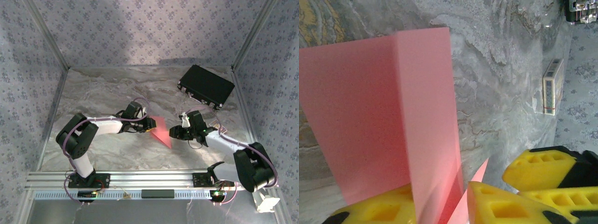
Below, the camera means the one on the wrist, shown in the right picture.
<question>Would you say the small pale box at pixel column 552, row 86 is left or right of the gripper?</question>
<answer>Right</answer>
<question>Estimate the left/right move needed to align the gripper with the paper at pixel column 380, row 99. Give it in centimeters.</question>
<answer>3.3 centimeters left</answer>
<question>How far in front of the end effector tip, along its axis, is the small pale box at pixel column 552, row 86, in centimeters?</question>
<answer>25.6 centimeters</answer>
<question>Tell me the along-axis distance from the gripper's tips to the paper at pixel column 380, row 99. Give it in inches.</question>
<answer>1.0 inches</answer>
